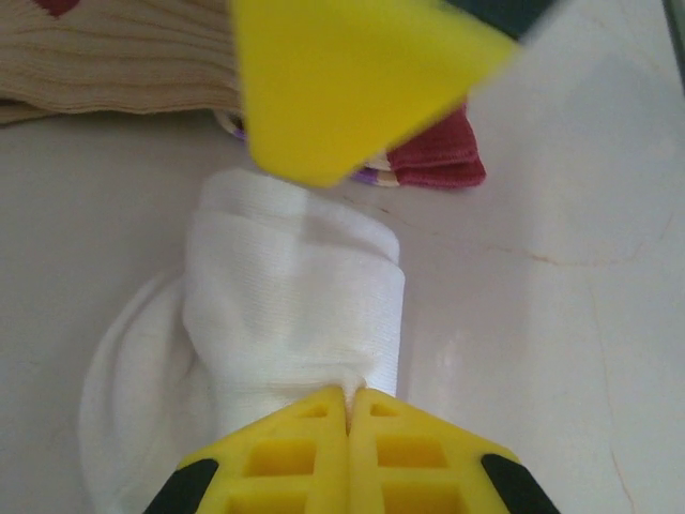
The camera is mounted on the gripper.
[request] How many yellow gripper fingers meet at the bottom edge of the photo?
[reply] Two yellow fingers meet there.
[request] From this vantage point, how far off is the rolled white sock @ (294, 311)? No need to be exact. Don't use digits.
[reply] Ten centimetres.
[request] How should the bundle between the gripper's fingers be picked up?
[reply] Pinch the folded layers together so it doesn't unroll
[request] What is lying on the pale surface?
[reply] A rolled white sock, tan ribbed fabric and a piece of maroon fabric
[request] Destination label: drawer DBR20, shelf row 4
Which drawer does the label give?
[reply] Drawer DBR20
